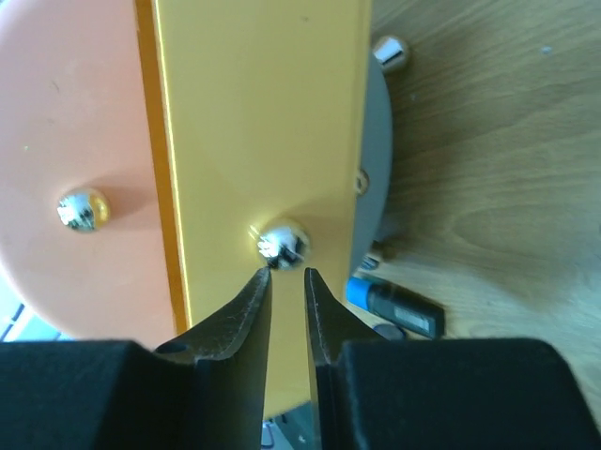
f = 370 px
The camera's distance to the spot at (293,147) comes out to 15.3 cm.
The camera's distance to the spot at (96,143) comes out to 17.7 cm.
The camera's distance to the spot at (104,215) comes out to 18.3 cm.
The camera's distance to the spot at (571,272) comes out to 17.9 cm.
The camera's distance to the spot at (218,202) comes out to 15.0 cm.
